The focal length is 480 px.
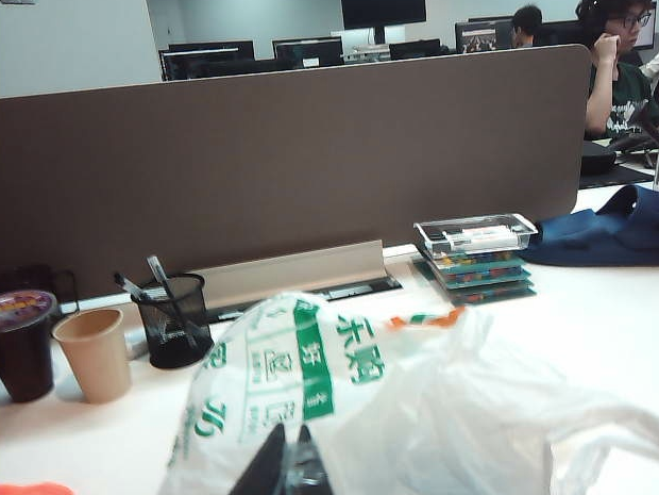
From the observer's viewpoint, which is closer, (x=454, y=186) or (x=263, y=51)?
(x=454, y=186)

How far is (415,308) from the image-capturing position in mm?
715

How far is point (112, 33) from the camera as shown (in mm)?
2304

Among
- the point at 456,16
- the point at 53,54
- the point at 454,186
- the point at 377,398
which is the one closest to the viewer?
the point at 377,398

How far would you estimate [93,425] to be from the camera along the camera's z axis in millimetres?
533

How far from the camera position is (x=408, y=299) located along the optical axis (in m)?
0.743

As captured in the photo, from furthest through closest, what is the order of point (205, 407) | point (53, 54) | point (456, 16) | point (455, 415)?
point (456, 16) → point (53, 54) → point (205, 407) → point (455, 415)

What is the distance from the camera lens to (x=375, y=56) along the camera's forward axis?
387.6 cm

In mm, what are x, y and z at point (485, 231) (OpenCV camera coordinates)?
(255, -26, 786)

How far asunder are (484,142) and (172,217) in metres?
0.550

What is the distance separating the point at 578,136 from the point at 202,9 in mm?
4640

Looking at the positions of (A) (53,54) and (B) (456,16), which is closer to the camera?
(A) (53,54)

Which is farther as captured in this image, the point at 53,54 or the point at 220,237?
the point at 53,54

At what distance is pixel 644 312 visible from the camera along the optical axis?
25.37 inches

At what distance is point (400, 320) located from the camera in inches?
14.90

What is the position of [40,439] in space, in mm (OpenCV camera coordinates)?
(-307, 204, 519)

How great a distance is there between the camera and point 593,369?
1.776 ft

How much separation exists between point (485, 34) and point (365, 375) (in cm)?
462.5

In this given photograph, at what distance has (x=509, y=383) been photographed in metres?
0.279

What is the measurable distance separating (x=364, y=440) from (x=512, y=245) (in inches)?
20.87

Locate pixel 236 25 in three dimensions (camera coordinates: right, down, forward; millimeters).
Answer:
(-909, -2176, 4772)

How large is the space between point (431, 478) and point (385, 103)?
2.042ft

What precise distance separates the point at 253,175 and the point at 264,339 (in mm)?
442
